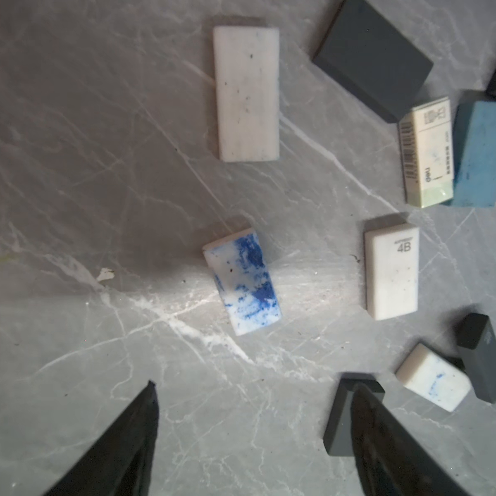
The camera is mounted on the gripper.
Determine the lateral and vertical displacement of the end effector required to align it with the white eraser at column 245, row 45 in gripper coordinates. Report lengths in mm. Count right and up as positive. [-4, 103]
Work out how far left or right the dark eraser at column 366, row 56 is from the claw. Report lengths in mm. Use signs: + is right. 43
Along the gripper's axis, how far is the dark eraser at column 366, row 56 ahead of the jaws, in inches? 2.6
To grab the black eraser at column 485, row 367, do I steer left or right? right
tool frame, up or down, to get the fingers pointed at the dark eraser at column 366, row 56 up
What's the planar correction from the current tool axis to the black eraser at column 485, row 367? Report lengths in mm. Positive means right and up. [129, -42]
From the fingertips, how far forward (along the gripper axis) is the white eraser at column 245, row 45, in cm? 5.9
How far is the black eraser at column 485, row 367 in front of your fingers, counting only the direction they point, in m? 0.048
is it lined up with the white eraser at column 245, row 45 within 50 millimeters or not No.
